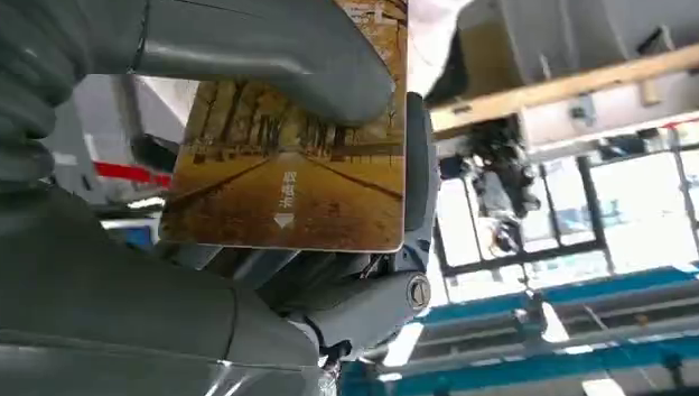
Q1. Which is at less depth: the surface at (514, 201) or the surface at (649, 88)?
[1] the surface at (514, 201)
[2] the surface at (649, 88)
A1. [2]

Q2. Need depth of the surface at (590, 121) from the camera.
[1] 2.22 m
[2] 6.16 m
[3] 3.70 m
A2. [1]

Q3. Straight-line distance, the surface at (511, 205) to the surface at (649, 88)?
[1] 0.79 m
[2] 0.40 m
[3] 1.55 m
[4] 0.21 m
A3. [3]

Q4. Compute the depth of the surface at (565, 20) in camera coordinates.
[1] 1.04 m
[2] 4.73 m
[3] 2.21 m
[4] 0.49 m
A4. [3]

